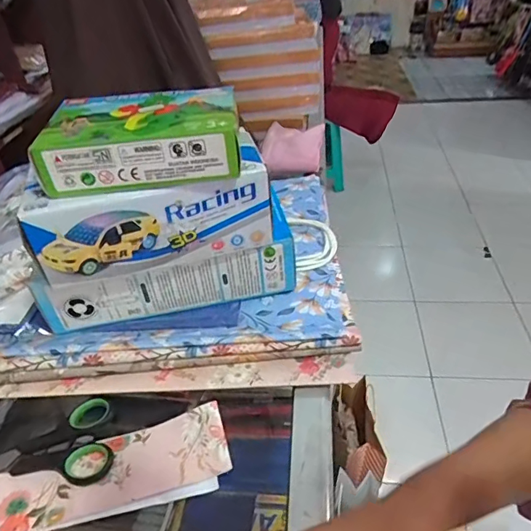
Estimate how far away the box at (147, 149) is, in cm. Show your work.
Edges: (28, 152), (238, 131)
Physical size ≈ 16.8 cm
Size in pixels = sqrt((238 - 28)^2 + (152 - 131)^2) = 211 px
Focal length ≈ 470 px
Depth = focal length * physical size / size in pixels = 470 * 16.8 / 211 = 37.4 cm
